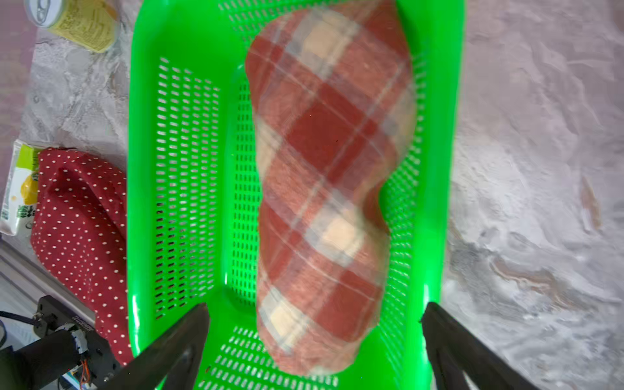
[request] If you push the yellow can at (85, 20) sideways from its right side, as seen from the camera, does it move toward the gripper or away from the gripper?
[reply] Away from the gripper
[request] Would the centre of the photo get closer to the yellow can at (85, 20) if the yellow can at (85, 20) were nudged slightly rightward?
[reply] Yes
